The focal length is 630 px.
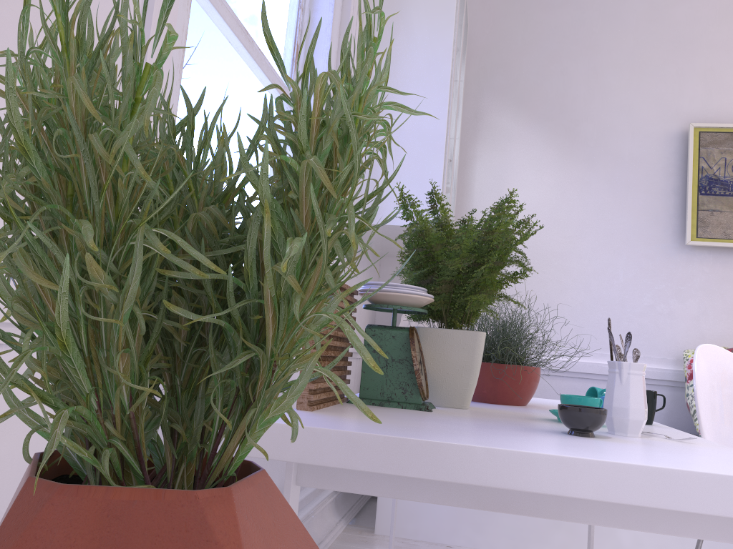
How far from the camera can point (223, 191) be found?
0.29 m

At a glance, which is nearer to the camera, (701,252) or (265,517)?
(265,517)

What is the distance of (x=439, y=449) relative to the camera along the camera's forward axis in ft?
2.69

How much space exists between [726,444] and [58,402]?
6.92ft

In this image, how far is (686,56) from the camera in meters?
3.34

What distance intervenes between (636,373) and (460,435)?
0.41 meters

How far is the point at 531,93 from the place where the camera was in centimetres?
346

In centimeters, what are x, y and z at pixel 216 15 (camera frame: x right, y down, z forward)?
(-39, -67, 164)

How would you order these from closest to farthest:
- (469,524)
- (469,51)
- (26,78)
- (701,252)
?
(26,78), (469,524), (701,252), (469,51)

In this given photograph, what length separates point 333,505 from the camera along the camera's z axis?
8.74ft

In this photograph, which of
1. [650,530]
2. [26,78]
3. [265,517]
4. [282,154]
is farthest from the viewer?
[650,530]

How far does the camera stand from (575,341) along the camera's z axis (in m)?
3.24

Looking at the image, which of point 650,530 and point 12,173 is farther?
point 650,530

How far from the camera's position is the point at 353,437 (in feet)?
2.77

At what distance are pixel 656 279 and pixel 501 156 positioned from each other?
1.02 metres

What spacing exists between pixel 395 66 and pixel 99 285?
2.56 m

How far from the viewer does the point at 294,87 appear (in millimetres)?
257

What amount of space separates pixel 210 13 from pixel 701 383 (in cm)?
170

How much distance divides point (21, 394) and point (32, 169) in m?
0.74

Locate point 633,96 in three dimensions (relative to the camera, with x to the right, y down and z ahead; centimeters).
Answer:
(141, -94, 336)

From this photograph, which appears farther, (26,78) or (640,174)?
(640,174)

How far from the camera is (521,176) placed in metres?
3.41

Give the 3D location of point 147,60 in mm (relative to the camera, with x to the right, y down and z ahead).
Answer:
(-359, -351, 1040)
